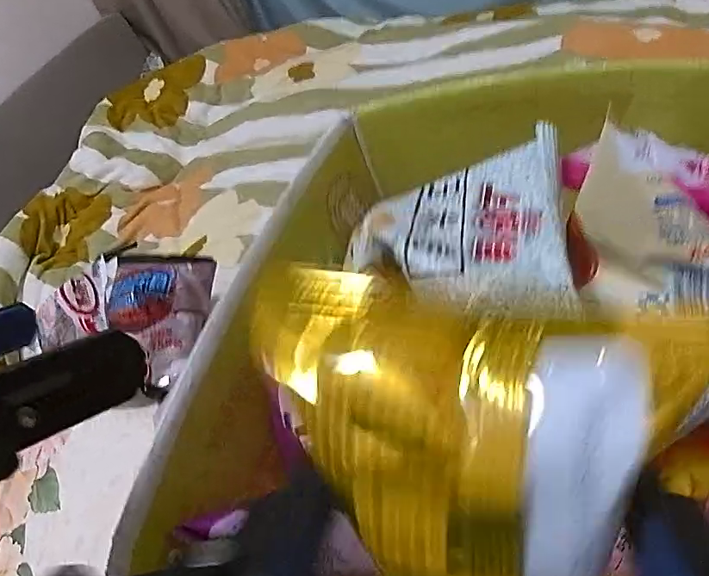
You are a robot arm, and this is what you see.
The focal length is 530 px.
Prompt: At what distance from the camera does pixel x=153, y=376 appear? Use metres.
Response: The camera sees pixel x=153, y=376 at a depth of 0.386 m.

Prompt: Does pixel x=346, y=360 appear deeper in the image than pixel x=149, y=92? (Y/N)
Response: N.

Prompt: distance from camera to pixel x=475, y=246? Use metres.
Response: From the viewpoint of this photo, pixel x=475, y=246 is 0.166 m away.

Prompt: Please tell me the depth of pixel x=215, y=331 as seen from the camera. Use metres.
Response: Along the camera's viewing axis, pixel x=215, y=331 is 0.232 m out.

Prompt: For pixel x=256, y=238 and pixel x=334, y=393, which is farther from the camera?
Response: Between pixel x=256, y=238 and pixel x=334, y=393, the object deeper in the scene is pixel x=256, y=238.

